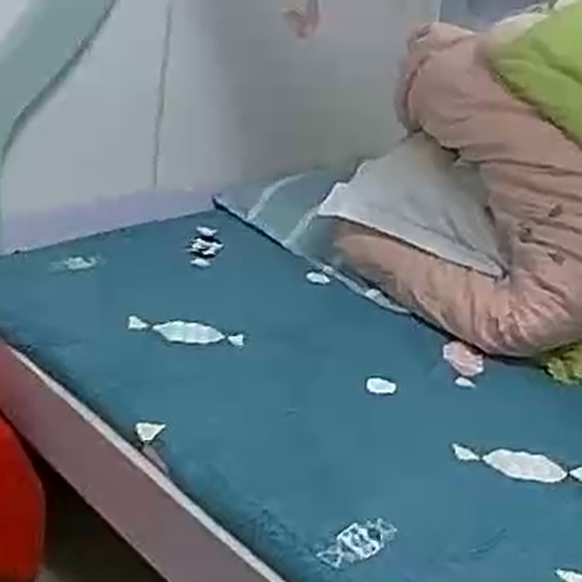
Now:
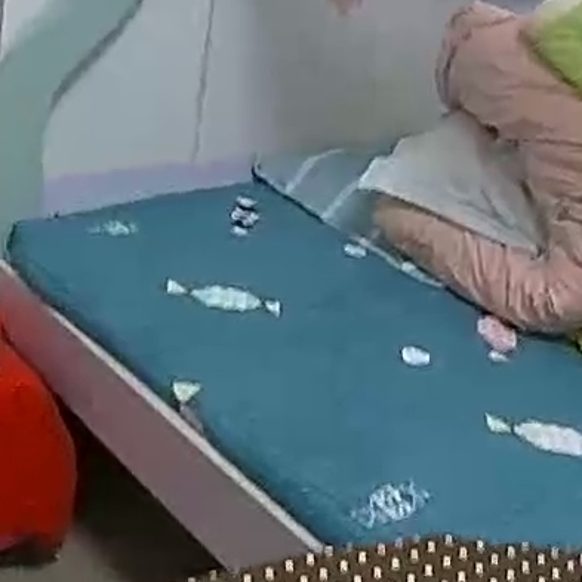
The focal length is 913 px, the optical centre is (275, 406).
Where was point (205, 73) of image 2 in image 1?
[162, 102]
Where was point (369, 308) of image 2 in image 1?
[333, 338]
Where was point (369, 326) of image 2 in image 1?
[333, 356]
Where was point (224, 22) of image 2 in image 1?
[180, 50]
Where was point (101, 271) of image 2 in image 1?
[62, 308]
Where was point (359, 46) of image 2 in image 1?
[317, 69]
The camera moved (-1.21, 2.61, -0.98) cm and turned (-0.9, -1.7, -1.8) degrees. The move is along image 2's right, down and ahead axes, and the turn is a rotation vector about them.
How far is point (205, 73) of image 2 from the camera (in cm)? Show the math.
In image 1: (162, 102)
Lens distortion: too large to triangulate
Depth ≈ 153.3 cm
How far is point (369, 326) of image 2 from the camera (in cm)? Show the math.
In image 1: (333, 356)
Lens distortion: small
With the camera's turn undone = (333, 356) rotated by (0.9, 1.7, 1.8) degrees = (362, 344)
Parallax in y = 344 - 326 = 18 px
Pixels from centre = 344 - 406 = -62 px
Depth = (focal length · move down - pixels from centre · move ahead) / parallax = (913 · 2.61 - (-62) · (-0.98)) / 18 = (2382.93 - 60.76) / 18 = 2322.17 / 18 = 129.0 cm
